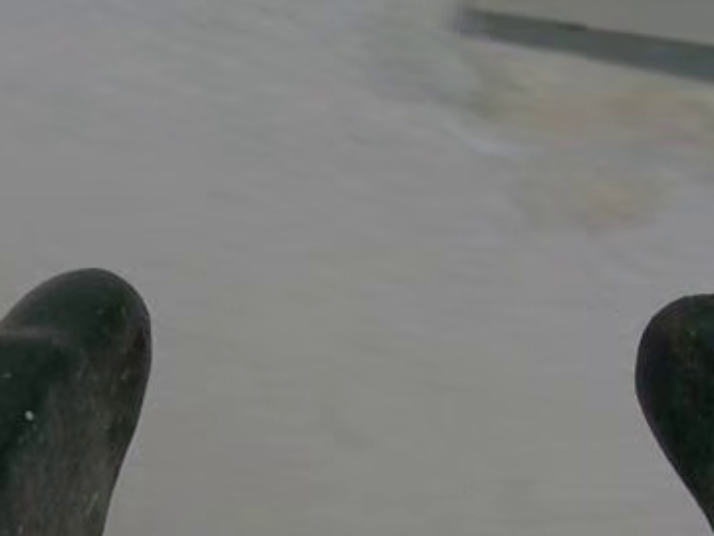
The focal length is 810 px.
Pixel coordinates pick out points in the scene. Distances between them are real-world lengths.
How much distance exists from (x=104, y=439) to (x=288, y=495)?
0.230 meters

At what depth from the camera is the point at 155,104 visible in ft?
0.768

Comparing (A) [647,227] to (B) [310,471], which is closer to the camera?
(A) [647,227]

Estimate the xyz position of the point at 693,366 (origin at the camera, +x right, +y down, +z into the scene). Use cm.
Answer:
(3.8, 1.1, 9.1)

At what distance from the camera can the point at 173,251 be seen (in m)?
0.259

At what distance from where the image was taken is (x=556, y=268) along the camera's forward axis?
0.799 feet

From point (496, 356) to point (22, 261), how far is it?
0.529 ft

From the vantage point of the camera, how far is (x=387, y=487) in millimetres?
297

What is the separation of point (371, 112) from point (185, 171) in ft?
0.199

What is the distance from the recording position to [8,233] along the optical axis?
0.265m

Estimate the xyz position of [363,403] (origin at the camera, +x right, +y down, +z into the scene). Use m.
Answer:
(0.003, 0.047, 0.280)

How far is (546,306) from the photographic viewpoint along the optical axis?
250 mm

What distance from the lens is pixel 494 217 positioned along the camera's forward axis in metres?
0.238

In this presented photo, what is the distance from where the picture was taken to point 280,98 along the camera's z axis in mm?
228

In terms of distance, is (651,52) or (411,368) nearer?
(651,52)

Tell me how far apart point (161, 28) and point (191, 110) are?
2.4 centimetres

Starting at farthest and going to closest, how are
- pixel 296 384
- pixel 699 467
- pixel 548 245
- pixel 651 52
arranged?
pixel 296 384 > pixel 548 245 > pixel 651 52 > pixel 699 467

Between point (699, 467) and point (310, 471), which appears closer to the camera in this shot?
point (699, 467)

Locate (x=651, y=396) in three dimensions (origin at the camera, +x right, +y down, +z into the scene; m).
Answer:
(0.036, 0.016, 0.100)

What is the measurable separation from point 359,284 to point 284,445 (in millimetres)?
76

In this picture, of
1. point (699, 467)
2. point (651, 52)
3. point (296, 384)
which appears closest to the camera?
point (699, 467)

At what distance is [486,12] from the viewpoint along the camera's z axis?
8.18 inches

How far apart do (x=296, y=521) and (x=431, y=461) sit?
62mm
